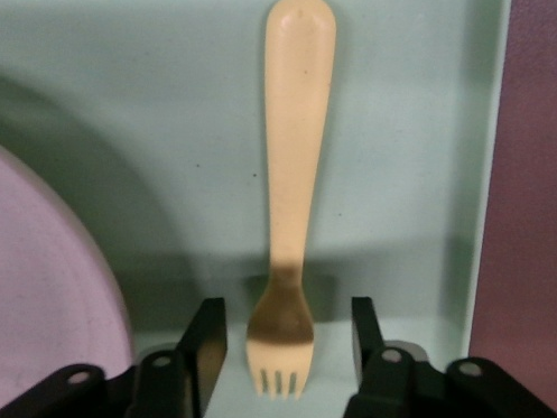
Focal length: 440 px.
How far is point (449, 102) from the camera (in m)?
0.146
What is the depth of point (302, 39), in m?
0.129
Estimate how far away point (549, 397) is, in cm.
19.0
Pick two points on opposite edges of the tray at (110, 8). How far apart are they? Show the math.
Actual size ≈ 15.9 cm
Opposite edges: (20, 158), (491, 158)
Size in the image = 491 − 20 = 471 px
